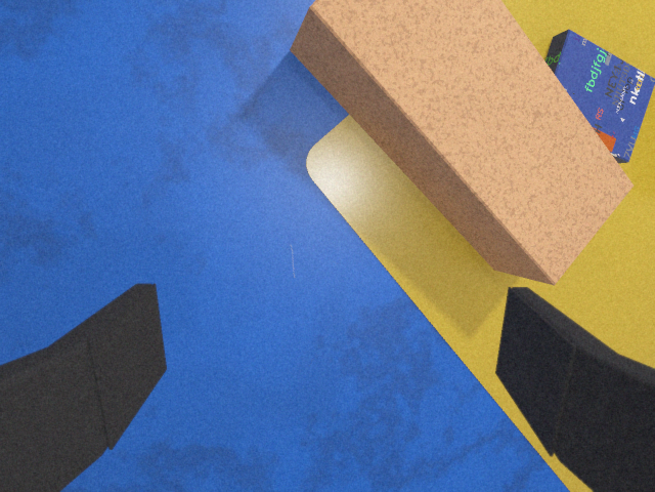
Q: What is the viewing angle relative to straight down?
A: 16 deg
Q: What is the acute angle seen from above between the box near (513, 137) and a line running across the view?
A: 43 deg
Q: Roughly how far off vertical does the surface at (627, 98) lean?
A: 90 deg
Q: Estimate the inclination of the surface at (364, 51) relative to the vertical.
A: 90 deg
